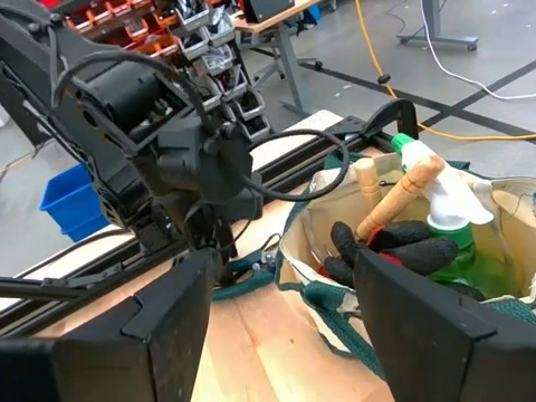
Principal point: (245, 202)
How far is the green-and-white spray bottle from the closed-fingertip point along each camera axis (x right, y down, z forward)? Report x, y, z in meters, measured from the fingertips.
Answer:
[0.167, 0.033, 0.167]
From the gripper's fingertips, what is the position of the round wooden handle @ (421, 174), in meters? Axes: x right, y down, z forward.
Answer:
[0.103, -0.037, 0.124]
